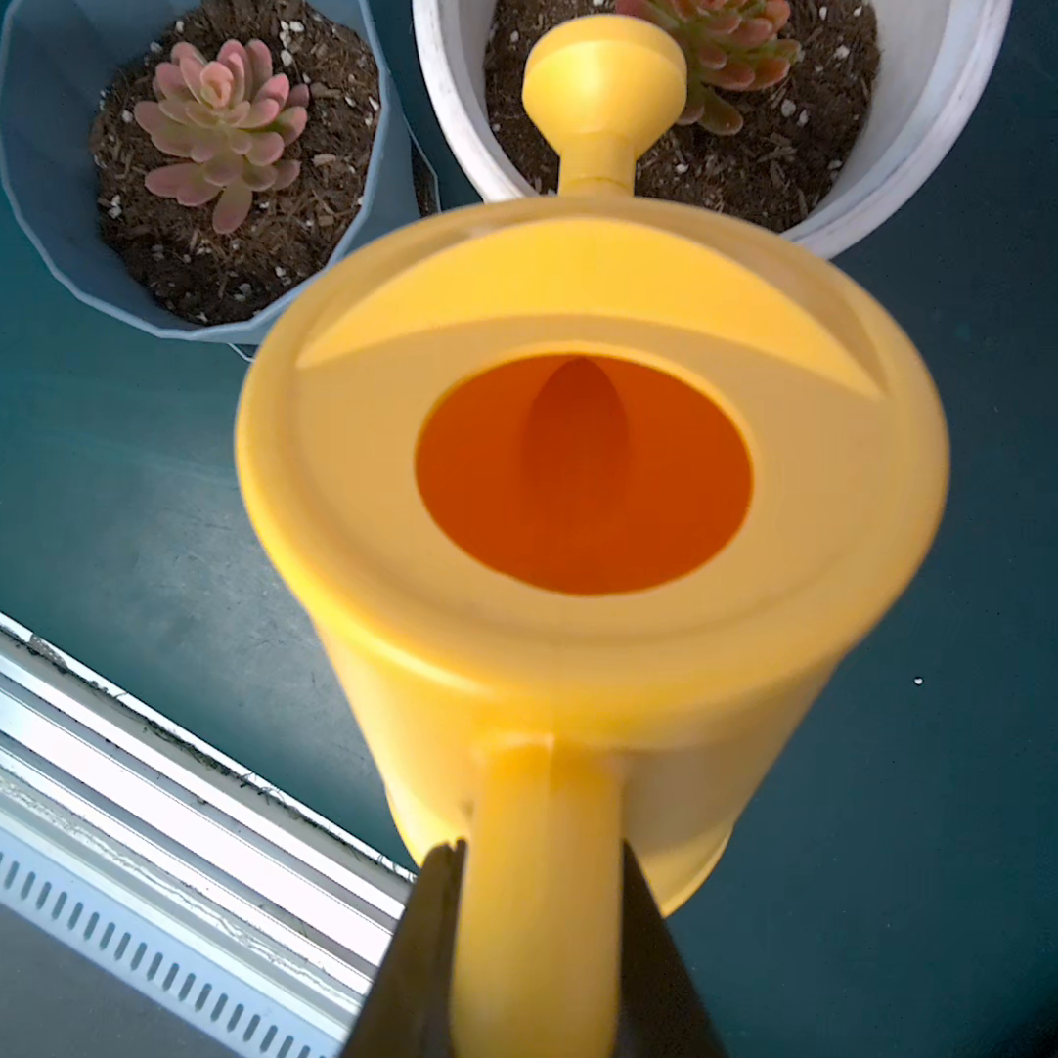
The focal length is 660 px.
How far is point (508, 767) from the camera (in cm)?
6.3
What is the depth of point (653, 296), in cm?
9.3
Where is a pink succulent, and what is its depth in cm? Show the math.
Location: (225, 117)
Endpoints: (178, 202), (269, 52)
Apparent size = sqrt((269 - 178)**2 + (202 - 52)**2) = 175 px
Real size ~ 6.4 cm
Distance = focal length * real size / apparent size = 660 * 6.4 / 175 = 24.1 cm
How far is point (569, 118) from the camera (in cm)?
16.7
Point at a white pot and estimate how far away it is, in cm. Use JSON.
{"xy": [943, 3], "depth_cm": 19.8}
